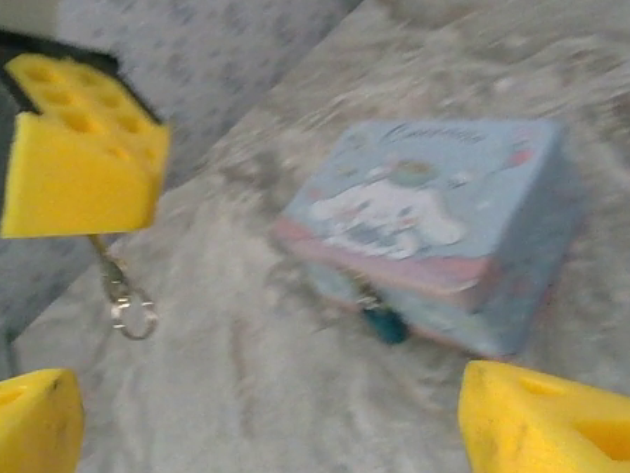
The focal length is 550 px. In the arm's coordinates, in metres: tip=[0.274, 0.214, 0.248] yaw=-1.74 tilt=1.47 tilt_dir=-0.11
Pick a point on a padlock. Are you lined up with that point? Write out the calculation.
Padlock: pixel (383, 324)
Where the gripper would land if lowered vertically: below the image
Error right in the image ~ -0.035 m
Error up in the image ~ 0.196 m
Image right, in the arm's axes = (cos(yaw), sin(yaw)) = (cos(-1.74), sin(-1.74)) = (-0.168, -0.986)
Image up, in the arm's axes = (-sin(yaw), cos(yaw)) = (0.986, -0.168)
Move = error right * image right + error up * image up = -0.035 * (-0.168, -0.986) + 0.196 * (0.986, -0.168) = (0.199, 0.002) m
Target = tip + move = (0.274, 0.214) + (0.199, 0.002) = (0.473, 0.216) m
Length of the move = sqrt(0.199**2 + 0.002**2) = 0.199 m
Lined up (within 0.02 m)? 0.199 >= 0.02, so no
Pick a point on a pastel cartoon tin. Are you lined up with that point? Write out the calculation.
Pastel cartoon tin: pixel (432, 218)
Where the gripper would land if lowered vertically: below the image
Error right in the image ~ 0.025 m
Error up in the image ~ 0.203 m
Image right, in the arm's axes = (cos(yaw), sin(yaw)) = (cos(-1.74), sin(-1.74)) = (-0.168, -0.986)
Image up, in the arm's axes = (-sin(yaw), cos(yaw)) = (0.986, -0.168)
Move = error right * image right + error up * image up = 0.025 * (-0.168, -0.986) + 0.203 * (0.986, -0.168) = (0.196, -0.059) m
Target = tip + move = (0.274, 0.214) + (0.196, -0.059) = (0.470, 0.155) m
Length of the move = sqrt(0.196**2 + (-0.059)**2) = 0.205 m
Lined up (within 0.02 m)? 0.205 >= 0.02, so no
